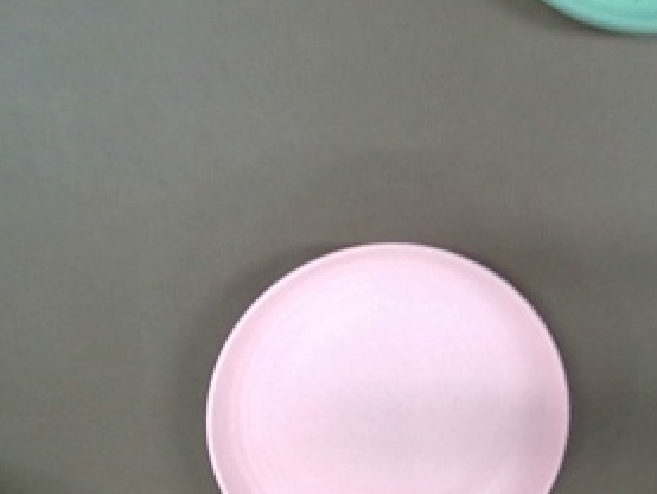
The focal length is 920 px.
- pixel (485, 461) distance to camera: 0.51 meters.
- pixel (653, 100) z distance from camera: 0.50 meters.
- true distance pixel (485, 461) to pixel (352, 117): 0.21 meters.
